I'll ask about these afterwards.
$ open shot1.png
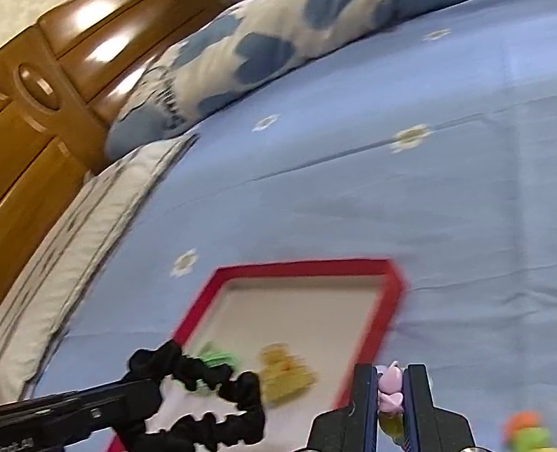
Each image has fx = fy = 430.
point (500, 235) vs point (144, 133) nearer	point (500, 235)
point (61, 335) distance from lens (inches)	25.8
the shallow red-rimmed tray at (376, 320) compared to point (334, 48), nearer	shallow red-rimmed tray at (376, 320)
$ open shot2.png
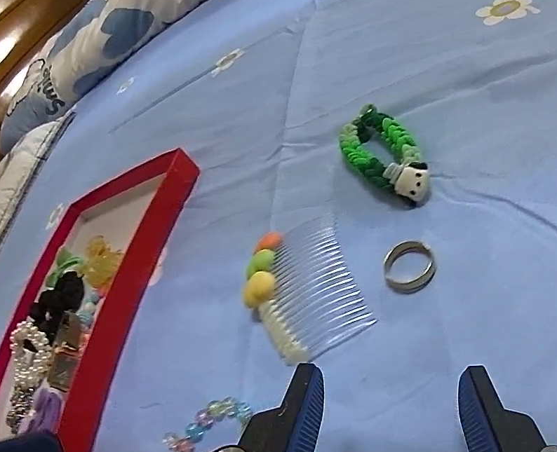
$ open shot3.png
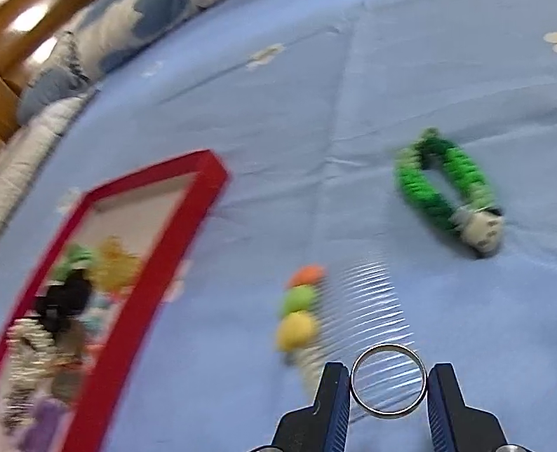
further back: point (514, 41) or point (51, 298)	point (51, 298)
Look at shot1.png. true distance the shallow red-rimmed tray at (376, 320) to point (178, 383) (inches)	8.3
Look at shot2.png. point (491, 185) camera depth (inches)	7.2
